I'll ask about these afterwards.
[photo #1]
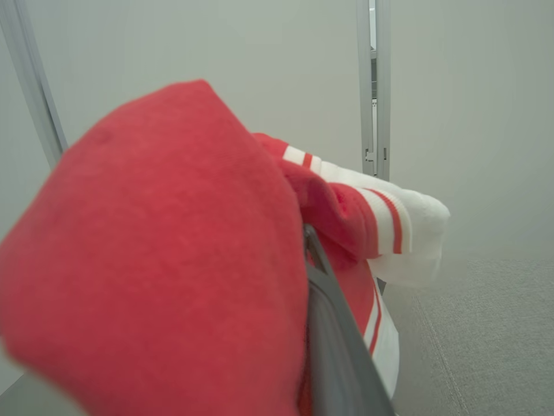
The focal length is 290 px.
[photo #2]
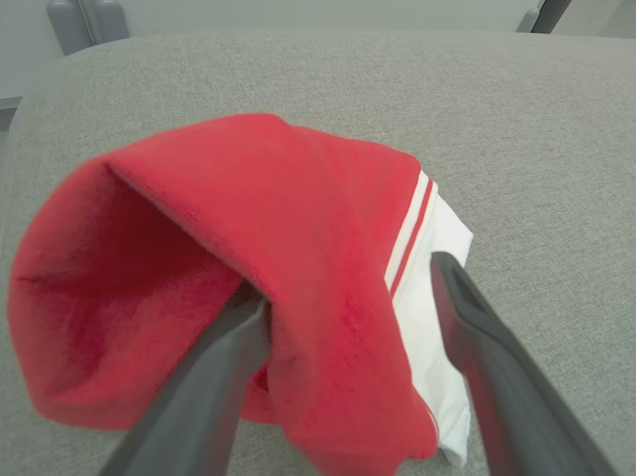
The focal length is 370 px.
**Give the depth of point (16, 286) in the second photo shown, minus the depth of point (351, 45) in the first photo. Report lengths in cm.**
-64.0 cm

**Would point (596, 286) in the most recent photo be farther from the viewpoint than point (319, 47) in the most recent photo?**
no

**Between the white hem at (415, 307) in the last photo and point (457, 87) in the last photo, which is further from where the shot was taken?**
point (457, 87) in the last photo

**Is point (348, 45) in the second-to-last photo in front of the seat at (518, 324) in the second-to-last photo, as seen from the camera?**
no

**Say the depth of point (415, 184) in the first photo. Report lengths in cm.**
82.0 cm

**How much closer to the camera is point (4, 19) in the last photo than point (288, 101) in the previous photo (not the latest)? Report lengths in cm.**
25.2 cm

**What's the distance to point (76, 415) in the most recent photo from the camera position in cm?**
13.2 cm

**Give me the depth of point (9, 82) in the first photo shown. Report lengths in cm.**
73.6 cm

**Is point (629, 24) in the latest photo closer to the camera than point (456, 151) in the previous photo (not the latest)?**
no

